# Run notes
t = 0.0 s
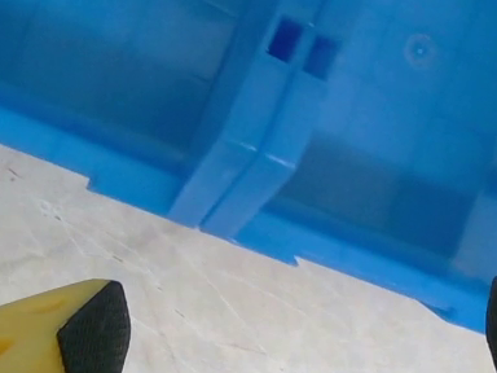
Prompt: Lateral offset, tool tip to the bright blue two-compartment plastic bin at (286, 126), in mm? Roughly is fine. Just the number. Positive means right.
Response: -5

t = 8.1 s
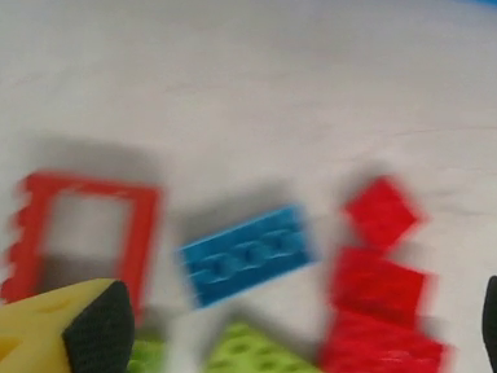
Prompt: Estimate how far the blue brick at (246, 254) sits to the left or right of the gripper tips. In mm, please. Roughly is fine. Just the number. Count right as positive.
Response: -28

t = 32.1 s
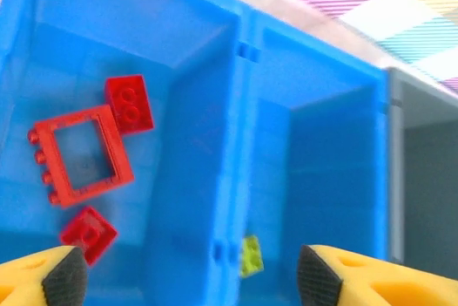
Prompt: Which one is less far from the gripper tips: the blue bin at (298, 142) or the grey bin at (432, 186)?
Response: blue bin

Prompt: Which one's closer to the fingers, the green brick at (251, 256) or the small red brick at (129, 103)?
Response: small red brick

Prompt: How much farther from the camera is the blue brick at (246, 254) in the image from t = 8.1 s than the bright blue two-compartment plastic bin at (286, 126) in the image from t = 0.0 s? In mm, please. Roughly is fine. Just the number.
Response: 113

